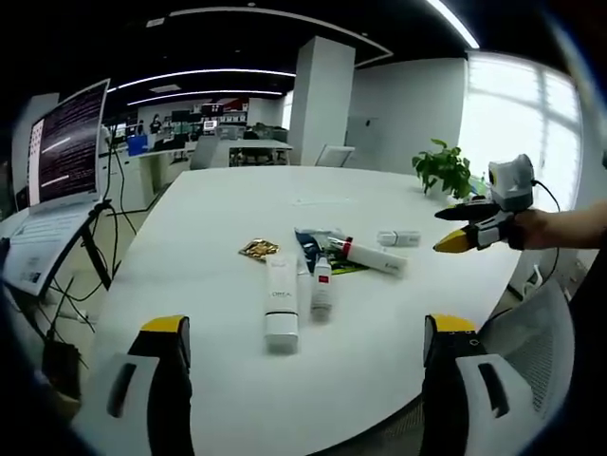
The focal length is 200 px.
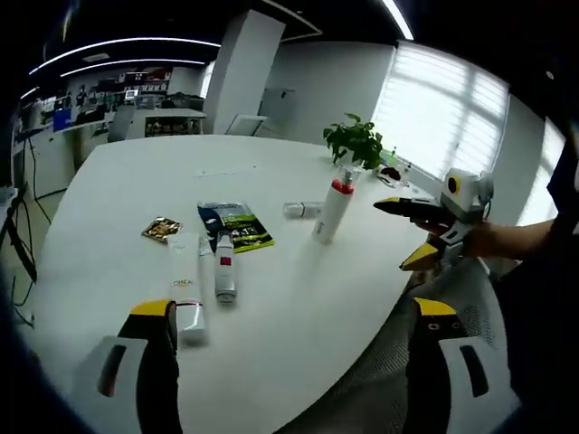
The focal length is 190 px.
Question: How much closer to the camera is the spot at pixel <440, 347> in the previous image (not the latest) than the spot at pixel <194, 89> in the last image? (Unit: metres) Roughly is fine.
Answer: 5.00 metres

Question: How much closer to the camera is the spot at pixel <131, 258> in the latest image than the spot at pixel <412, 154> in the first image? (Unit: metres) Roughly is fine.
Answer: 2.34 metres

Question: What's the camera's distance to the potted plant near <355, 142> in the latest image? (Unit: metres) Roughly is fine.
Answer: 0.95 metres

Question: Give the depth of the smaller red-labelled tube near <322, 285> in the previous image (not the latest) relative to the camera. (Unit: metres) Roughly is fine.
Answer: 0.28 metres

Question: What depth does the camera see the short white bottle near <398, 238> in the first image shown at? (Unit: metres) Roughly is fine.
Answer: 0.46 metres

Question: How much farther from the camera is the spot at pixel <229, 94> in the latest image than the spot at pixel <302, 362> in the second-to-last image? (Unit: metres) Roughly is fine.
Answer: 2.10 metres

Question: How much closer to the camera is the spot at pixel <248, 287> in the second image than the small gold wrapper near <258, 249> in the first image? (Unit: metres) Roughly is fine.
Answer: 0.13 metres

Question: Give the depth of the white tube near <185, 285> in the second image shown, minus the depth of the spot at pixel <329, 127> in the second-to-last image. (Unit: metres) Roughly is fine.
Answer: -2.65 metres

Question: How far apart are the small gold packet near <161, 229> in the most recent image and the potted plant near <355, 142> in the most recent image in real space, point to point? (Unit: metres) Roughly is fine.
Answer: 0.97 metres

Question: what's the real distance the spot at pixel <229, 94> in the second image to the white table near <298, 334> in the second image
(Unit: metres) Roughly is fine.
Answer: 3.01 metres

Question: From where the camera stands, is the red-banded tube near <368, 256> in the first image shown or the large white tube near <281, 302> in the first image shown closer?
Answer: the large white tube

